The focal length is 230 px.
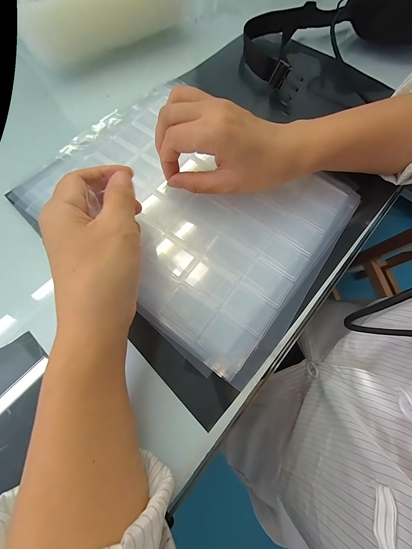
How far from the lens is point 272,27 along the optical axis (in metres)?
0.36

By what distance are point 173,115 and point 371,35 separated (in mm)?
412

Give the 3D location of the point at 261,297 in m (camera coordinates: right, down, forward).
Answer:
(0.049, 0.019, 0.203)

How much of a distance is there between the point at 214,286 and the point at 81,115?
16.41 inches

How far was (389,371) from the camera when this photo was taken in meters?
0.20

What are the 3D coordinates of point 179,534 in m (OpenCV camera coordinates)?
(-0.036, 0.366, 0.339)

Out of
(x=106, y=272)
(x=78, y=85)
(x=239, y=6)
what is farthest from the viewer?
(x=239, y=6)

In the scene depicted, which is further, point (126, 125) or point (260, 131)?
point (126, 125)

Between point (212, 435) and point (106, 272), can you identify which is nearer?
point (106, 272)

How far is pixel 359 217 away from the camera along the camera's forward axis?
0.30m

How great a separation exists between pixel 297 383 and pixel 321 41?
561mm

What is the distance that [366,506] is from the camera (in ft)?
0.50

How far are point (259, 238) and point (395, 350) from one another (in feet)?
0.54

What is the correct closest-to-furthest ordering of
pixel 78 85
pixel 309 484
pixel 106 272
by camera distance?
pixel 106 272 → pixel 309 484 → pixel 78 85

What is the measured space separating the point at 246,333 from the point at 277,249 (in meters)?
0.09

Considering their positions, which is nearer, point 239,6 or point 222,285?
point 222,285

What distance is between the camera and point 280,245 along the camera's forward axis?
222mm

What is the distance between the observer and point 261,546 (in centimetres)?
36.1

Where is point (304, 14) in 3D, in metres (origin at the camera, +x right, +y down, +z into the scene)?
(0.158, -0.418, 0.360)

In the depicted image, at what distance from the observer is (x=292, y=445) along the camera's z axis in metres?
0.27

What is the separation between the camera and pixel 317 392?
270 millimetres

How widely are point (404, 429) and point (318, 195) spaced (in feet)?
0.69

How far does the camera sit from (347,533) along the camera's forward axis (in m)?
0.16
